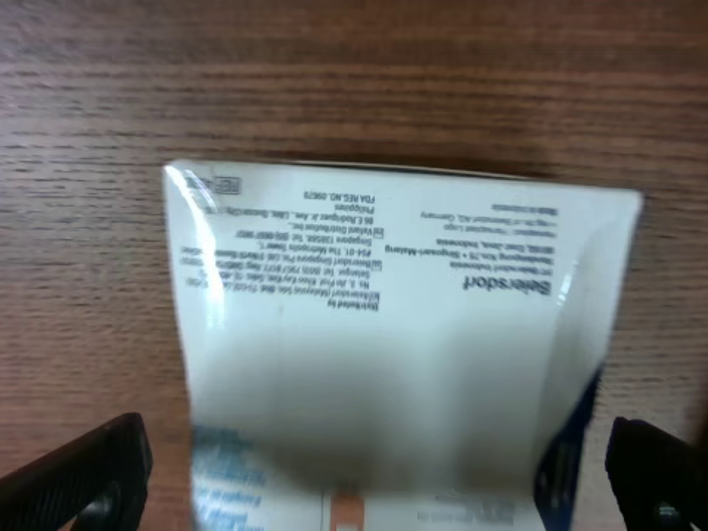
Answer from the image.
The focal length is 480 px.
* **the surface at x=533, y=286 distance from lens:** 8.1 centimetres.
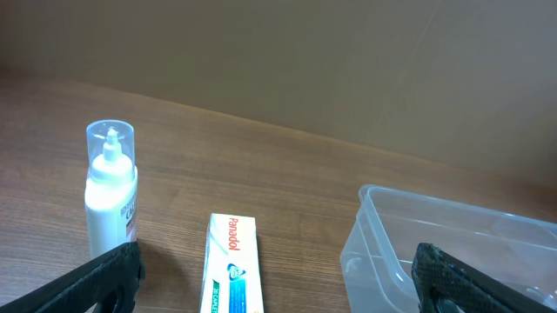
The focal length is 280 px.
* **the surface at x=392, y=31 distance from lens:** 52.1 centimetres.
